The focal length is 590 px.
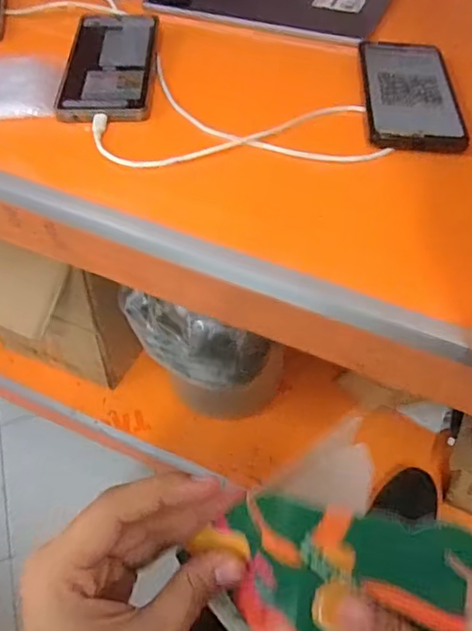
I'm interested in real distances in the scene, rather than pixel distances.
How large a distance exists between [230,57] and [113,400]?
719 mm

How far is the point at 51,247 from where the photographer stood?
18.20 inches

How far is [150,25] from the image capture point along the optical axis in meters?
0.573

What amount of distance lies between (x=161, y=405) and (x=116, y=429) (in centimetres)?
10.2

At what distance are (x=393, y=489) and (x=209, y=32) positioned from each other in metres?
0.726

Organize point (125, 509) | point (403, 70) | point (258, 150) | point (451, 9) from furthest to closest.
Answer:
point (451, 9) → point (403, 70) → point (258, 150) → point (125, 509)

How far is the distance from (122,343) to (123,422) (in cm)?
14.7

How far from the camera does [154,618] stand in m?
0.227

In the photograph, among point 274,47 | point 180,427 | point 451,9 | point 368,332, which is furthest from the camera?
point 180,427

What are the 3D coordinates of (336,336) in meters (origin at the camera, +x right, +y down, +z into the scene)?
(0.069, 0.014, 0.401)

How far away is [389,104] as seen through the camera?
484mm

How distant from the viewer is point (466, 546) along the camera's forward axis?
0.193 metres

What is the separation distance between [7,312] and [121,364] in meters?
0.282

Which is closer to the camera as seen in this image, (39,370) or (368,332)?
(368,332)

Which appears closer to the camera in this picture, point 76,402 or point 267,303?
point 267,303

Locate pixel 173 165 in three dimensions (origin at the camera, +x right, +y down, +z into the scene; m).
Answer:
(-0.048, -0.116, 0.456)

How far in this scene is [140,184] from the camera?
0.444 metres

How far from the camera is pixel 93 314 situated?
1.014 m

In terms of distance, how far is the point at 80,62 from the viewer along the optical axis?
535mm

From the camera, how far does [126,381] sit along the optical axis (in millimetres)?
1126

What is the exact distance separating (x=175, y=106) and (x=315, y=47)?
18.1 centimetres

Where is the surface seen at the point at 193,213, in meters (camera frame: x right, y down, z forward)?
(-0.032, -0.076, 0.439)

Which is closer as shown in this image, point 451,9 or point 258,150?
point 258,150
